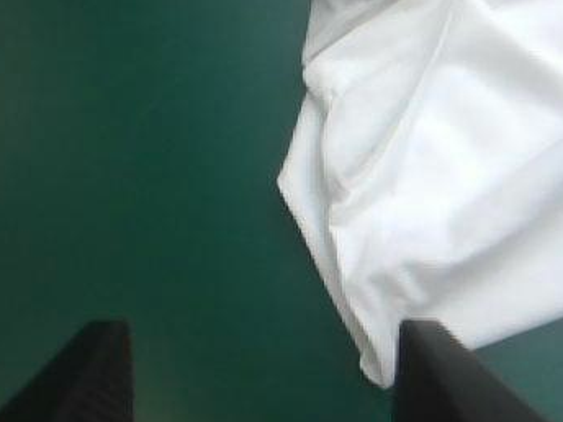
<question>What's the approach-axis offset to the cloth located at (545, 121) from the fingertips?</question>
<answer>241mm</answer>
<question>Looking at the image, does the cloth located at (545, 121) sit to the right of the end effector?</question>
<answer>Yes</answer>
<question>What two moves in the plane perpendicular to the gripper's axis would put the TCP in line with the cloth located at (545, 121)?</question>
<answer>Right by 127mm, down by 38mm</answer>
